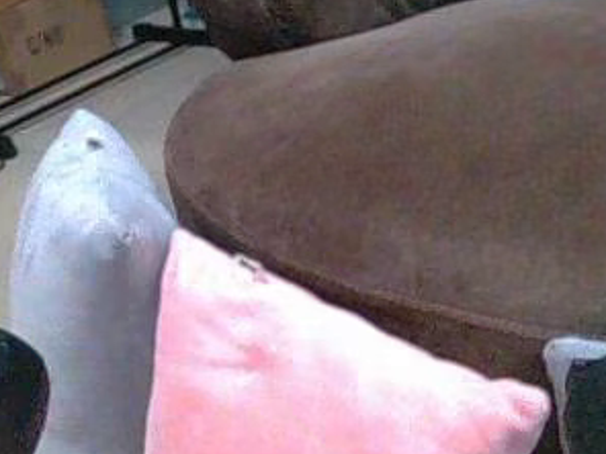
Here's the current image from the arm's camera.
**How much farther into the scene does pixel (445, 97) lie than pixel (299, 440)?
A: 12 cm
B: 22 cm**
A

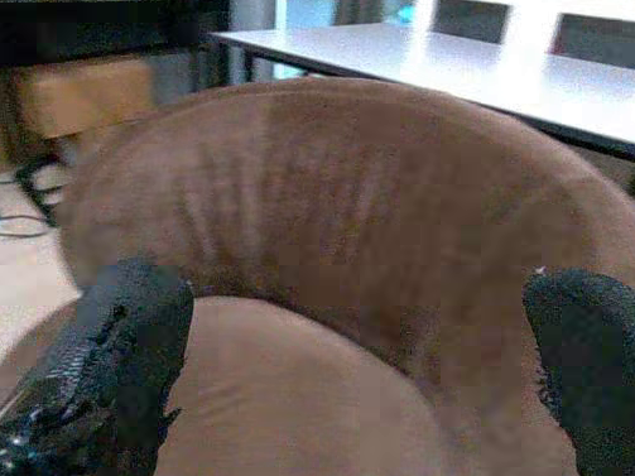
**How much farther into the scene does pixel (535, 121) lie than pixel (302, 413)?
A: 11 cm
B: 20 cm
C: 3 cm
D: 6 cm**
A

